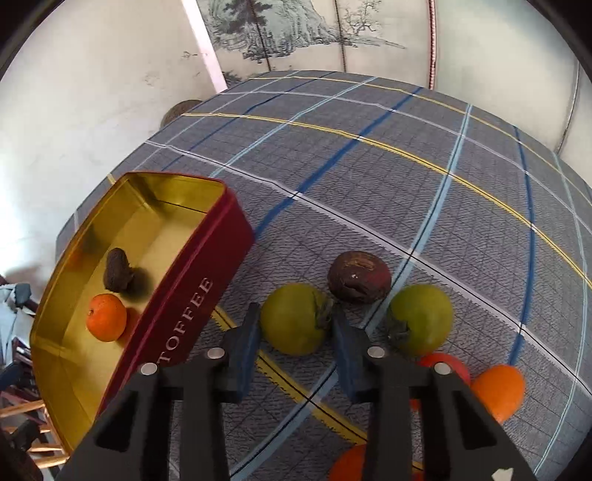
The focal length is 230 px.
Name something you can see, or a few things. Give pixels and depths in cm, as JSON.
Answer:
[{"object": "smooth green fruit", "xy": [292, 324], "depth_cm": 10.2}]

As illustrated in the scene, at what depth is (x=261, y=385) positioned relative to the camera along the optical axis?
0.110m

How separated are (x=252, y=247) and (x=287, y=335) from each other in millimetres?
79

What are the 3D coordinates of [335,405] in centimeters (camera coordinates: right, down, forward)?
(2.1, 7.9, 9.9)

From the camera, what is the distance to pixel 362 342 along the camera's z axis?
8.3cm

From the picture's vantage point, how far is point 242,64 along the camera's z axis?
3.496 feet

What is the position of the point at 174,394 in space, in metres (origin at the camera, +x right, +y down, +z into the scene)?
(-0.043, 0.050, 0.061)

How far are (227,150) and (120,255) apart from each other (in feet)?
0.573

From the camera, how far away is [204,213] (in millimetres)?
189

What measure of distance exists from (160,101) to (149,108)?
0.286 ft

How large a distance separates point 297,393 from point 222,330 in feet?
0.196

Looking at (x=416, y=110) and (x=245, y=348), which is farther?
(x=416, y=110)

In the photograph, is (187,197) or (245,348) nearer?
(245,348)

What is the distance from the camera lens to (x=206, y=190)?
6.00 inches

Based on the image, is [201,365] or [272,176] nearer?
[201,365]

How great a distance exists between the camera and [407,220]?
0.153 meters

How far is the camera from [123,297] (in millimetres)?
160

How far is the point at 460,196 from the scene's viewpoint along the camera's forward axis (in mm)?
157
